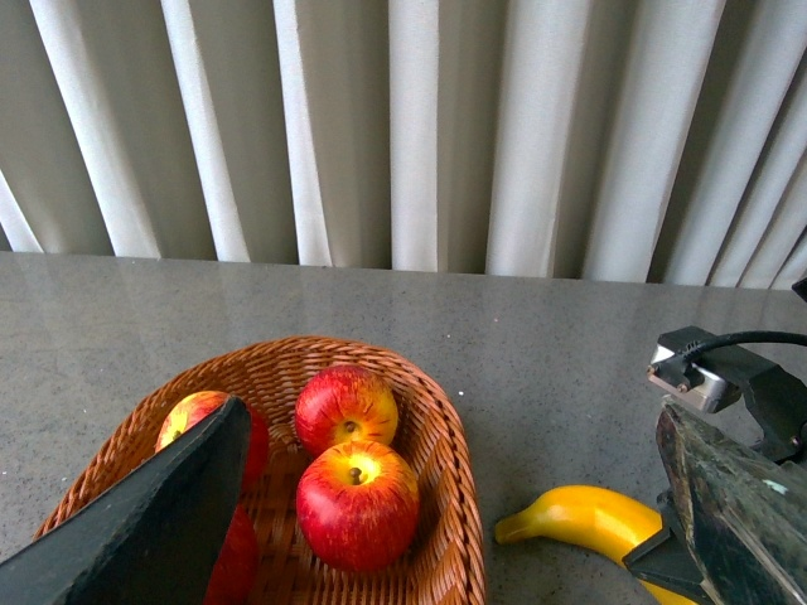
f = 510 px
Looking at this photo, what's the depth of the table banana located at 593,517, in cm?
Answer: 32.8
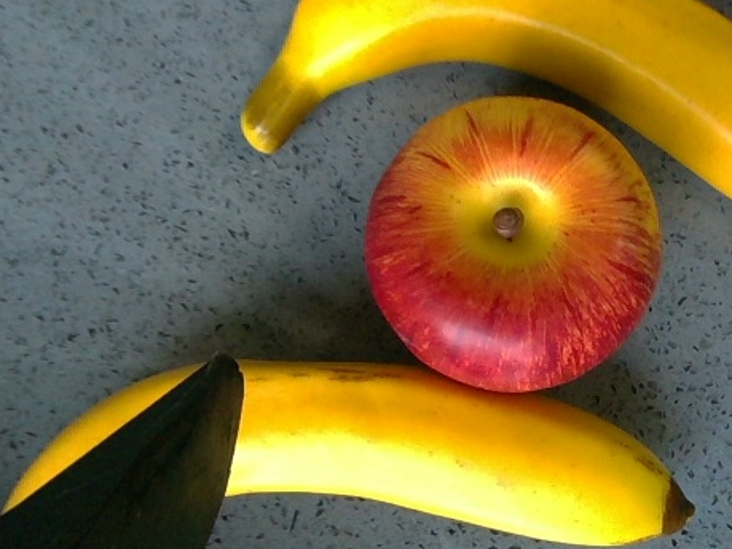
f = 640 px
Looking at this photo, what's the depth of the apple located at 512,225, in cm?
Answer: 14.1
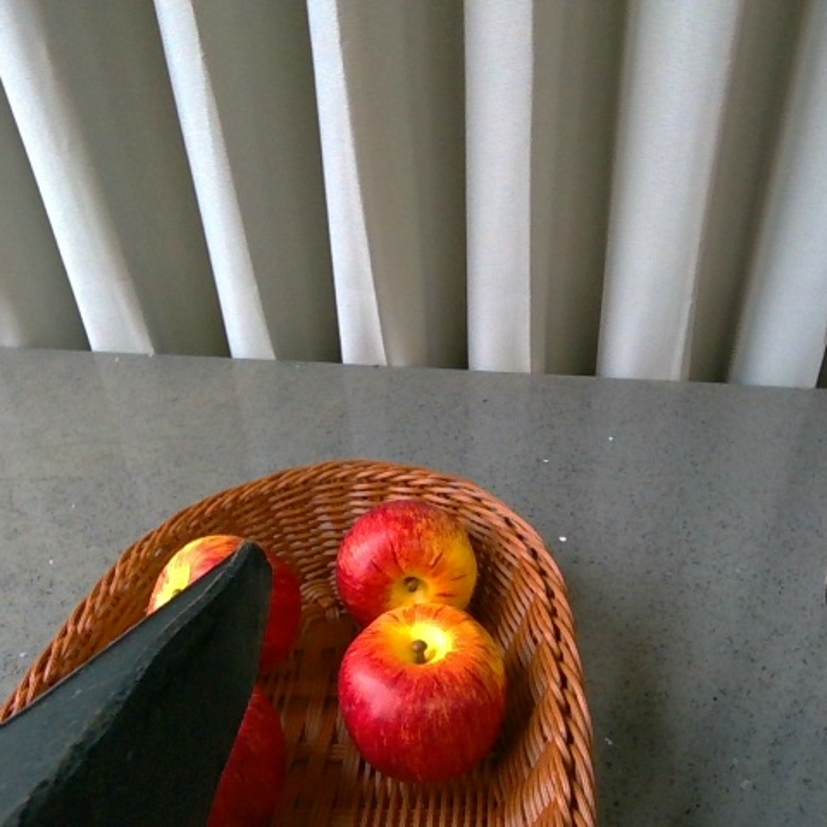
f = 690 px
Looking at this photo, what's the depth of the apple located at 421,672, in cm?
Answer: 27.3
